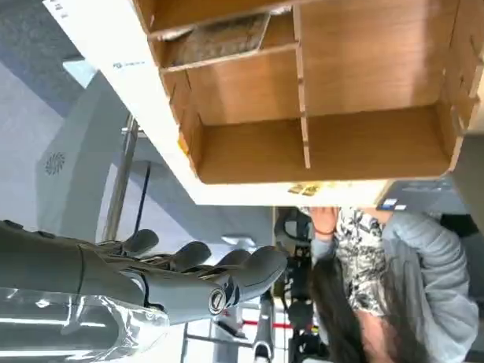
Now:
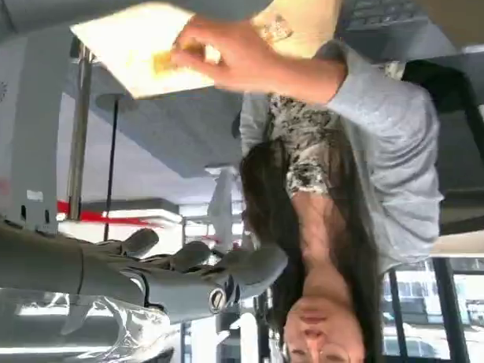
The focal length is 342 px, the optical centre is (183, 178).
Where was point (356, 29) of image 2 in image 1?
[410, 190]
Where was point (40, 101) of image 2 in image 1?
[92, 174]
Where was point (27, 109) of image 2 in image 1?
[80, 180]
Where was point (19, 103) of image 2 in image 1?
[74, 175]
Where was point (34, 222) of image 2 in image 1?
hidden
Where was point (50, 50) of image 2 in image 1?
[108, 127]
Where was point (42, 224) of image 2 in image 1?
hidden
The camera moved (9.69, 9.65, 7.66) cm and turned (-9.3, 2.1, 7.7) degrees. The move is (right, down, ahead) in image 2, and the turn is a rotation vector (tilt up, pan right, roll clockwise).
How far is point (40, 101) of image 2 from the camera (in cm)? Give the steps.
Match in image 1: (92, 174)
Lens distortion: small
Corrected for the turn = (92, 174) rotated by (9.3, -2.1, -7.7) degrees = (74, 131)
Parallax in x = 74 - 40 = 34 px
Pixels from centre = 74 - 183 = -109 px
Depth = (focal length * move right - pixels from centre * move ahead) / parallax = (342 * 9.69 - (-109) * 7.66) / 34 = (3313.98 - (-834.94)) / 34 = 4148.92 / 34 = 122.0 cm
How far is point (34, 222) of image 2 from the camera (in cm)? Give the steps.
Match in image 1: hidden, so can't triangulate
Depth by eye: about 110.2 cm
